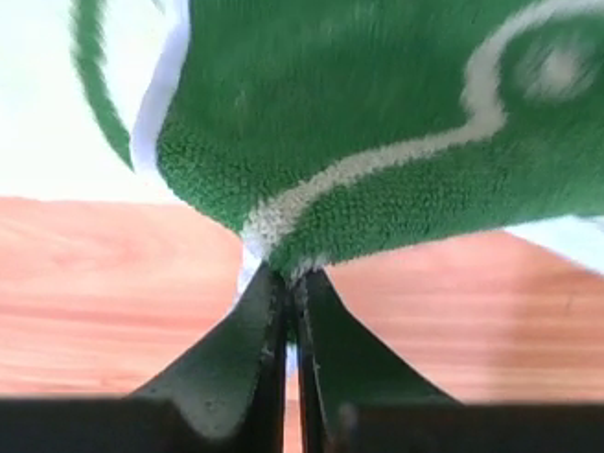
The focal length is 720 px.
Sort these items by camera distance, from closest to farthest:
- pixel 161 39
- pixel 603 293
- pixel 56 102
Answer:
1. pixel 161 39
2. pixel 56 102
3. pixel 603 293

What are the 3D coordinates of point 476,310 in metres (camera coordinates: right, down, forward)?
(0.065, 0.031, 0.268)

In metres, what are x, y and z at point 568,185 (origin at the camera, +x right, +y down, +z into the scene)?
(0.069, -0.011, 0.185)

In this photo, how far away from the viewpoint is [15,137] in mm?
225

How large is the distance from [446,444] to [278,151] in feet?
0.436

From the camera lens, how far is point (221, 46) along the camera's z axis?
0.571 ft

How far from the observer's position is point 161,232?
9.98 inches

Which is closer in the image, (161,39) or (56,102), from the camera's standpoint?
(161,39)

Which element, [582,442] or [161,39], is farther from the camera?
[161,39]

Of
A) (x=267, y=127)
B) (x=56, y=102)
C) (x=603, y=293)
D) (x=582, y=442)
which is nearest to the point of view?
(x=582, y=442)

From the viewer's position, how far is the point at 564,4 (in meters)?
0.167

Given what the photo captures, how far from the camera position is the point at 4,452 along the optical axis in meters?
0.033

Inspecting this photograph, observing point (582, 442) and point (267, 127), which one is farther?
point (267, 127)

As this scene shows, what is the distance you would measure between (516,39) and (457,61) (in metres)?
0.015

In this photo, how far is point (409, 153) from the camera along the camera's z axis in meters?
0.172

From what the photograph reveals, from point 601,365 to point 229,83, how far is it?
200 mm

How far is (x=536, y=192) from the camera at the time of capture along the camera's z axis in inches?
7.25

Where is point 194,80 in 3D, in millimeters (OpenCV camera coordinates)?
(-27, -37, 176)

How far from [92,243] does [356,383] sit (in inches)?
7.84

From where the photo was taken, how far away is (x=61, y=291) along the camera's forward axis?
28.6 centimetres

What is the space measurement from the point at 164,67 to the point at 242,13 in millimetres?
29

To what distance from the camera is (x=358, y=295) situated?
0.269 meters
